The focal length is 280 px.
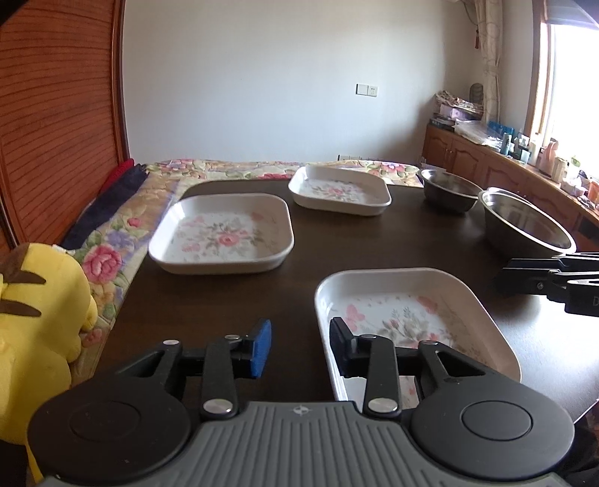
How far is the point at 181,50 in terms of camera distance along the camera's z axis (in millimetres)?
1451

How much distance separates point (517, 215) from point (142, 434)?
1.653 ft

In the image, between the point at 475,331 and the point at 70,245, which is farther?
the point at 70,245

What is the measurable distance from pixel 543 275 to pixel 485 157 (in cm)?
176.5

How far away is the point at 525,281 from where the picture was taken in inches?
7.45

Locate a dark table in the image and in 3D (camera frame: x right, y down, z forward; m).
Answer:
[374,239], at (0.085, -0.025, 0.325)

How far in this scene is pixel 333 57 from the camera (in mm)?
1667

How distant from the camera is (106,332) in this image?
47.4 centimetres

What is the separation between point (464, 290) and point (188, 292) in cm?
25.0

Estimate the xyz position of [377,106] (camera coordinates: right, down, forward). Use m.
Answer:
(0.597, -1.234, 1.931)

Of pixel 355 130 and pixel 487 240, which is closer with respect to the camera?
pixel 487 240

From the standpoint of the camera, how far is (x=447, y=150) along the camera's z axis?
6.043ft

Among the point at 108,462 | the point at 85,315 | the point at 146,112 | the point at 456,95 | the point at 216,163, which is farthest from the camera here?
the point at 456,95

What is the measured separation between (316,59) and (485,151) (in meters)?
1.355

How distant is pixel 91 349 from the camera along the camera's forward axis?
42.7cm

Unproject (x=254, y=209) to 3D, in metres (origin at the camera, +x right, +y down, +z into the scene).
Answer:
(-0.062, -0.066, 0.354)

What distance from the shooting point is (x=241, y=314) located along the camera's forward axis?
8.58 inches

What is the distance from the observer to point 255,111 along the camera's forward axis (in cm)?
185.3
